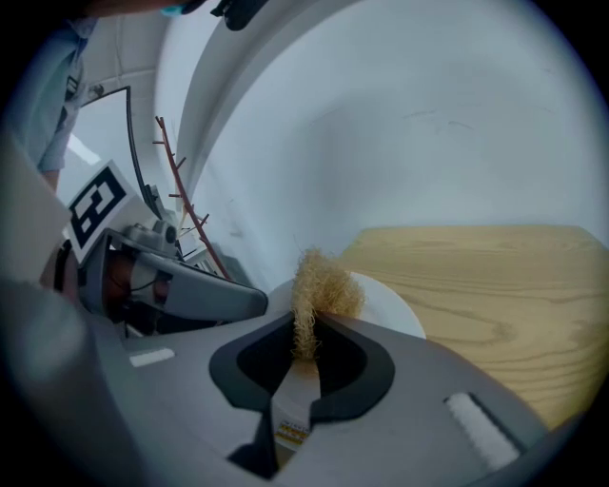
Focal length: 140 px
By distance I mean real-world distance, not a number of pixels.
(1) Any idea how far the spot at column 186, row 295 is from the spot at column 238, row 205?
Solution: about 77 centimeters
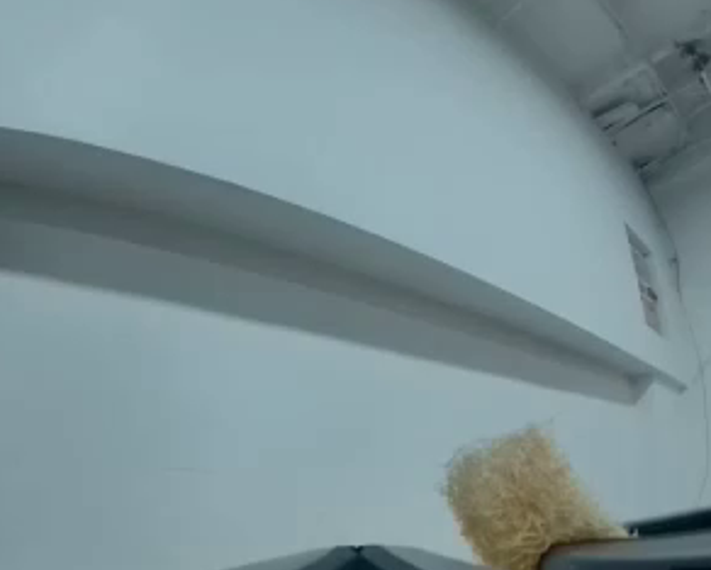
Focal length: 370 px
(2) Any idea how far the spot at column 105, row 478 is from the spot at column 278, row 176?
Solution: about 53 centimeters
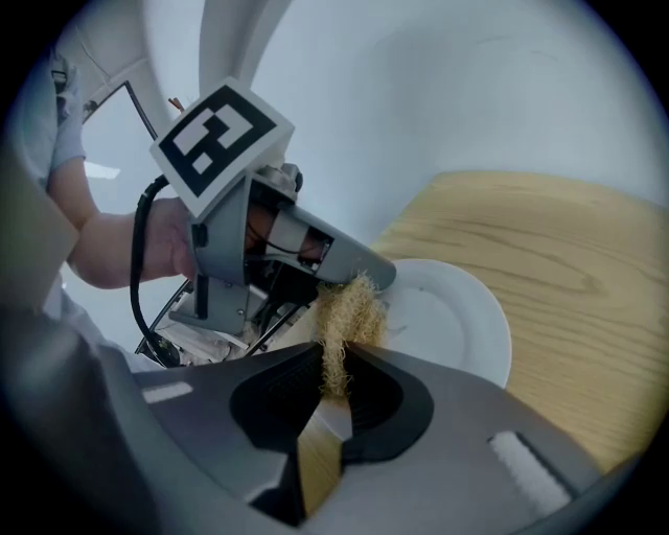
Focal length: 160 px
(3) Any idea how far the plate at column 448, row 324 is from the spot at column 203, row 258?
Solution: about 17 centimeters
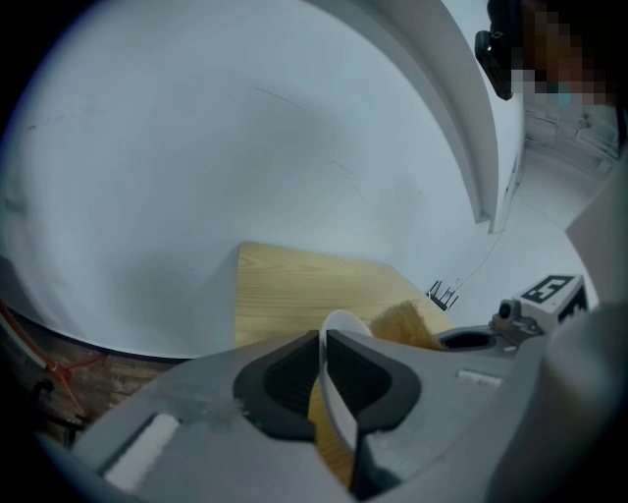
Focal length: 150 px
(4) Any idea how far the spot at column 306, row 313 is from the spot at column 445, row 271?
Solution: about 154 centimeters
